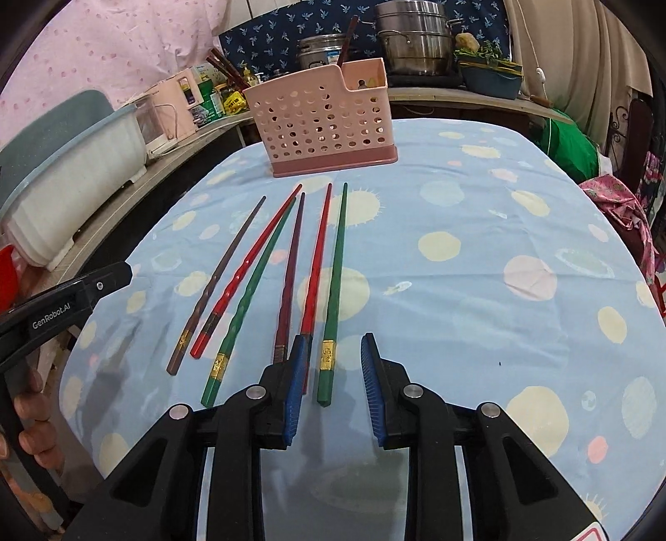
Prompt: the spot at x=262, y=165 or the spot at x=525, y=421 nearer to camera
Response: spot at x=525, y=421

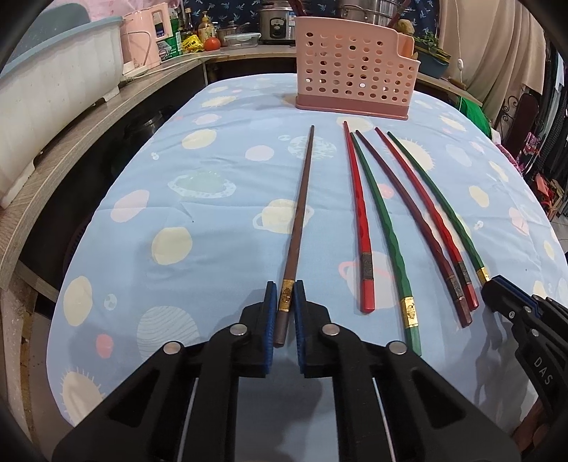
Prompt: the spot at x=202, y=332 or the red chopstick at x=359, y=213 nearer to camera
Response: spot at x=202, y=332

